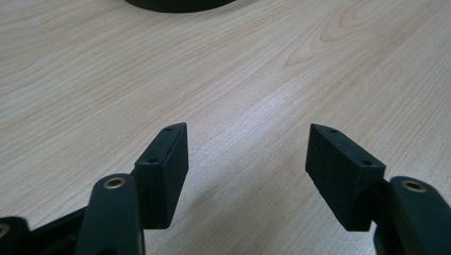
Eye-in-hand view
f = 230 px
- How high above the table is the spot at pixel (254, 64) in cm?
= 0.0
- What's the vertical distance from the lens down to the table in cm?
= 11.8
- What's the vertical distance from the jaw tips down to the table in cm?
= 2.0
